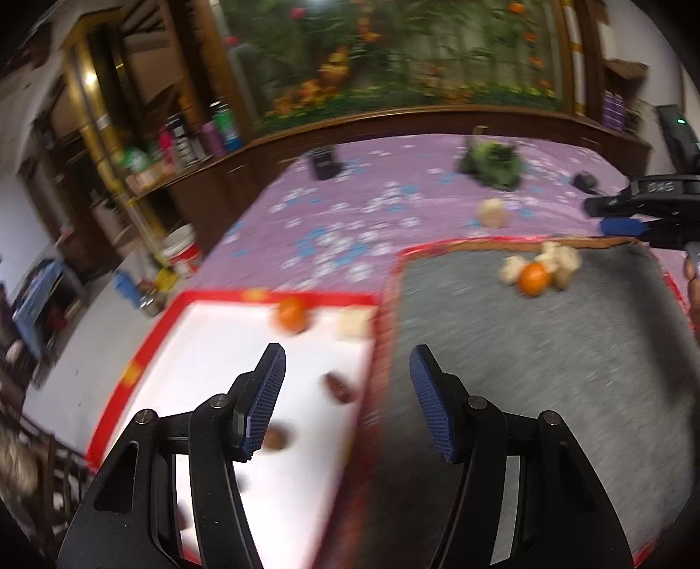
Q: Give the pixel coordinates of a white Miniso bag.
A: The camera can't see the white Miniso bag from here.
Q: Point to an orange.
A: (533, 278)
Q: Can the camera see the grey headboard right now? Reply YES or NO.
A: NO
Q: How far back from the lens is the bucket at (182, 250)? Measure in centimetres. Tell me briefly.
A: Looks like 167.7 cm.
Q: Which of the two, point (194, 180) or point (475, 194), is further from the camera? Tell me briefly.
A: Looks like point (194, 180).
